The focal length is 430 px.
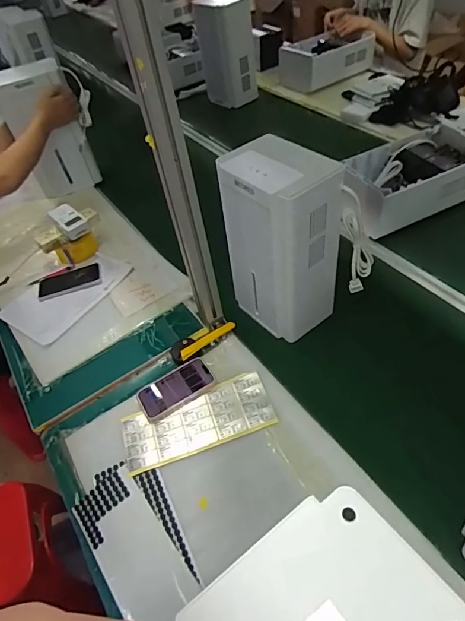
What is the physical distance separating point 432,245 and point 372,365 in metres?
0.359

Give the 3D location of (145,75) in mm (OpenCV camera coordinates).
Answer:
(-115, -308, 557)

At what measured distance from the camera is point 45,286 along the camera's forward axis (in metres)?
1.103

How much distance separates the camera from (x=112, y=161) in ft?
4.543

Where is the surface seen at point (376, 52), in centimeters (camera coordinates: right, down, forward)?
(59.4, -106.5, 175.8)

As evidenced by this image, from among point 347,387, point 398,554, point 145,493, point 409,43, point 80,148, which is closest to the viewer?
point 398,554

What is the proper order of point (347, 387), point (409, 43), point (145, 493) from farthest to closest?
point (409, 43) → point (347, 387) → point (145, 493)

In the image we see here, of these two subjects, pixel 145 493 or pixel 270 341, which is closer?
pixel 145 493

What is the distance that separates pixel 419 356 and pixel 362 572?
663mm

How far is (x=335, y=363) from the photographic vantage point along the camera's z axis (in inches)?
38.45

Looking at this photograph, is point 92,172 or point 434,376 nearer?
point 434,376

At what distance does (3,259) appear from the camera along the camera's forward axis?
1.244 metres

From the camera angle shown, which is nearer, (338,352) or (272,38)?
(338,352)

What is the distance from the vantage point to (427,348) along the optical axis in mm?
887

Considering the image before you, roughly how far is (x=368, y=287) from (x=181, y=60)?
1471 mm

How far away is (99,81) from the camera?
2.262m

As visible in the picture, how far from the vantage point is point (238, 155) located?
0.742 meters

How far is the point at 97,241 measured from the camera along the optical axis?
1.178 m

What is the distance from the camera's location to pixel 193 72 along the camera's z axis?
1.891m

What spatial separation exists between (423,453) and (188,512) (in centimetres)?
45.1

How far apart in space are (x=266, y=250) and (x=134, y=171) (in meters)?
0.820

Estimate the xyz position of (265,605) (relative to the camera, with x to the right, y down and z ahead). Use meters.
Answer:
(0.024, 0.213, 0.307)

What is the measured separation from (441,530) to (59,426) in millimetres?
712
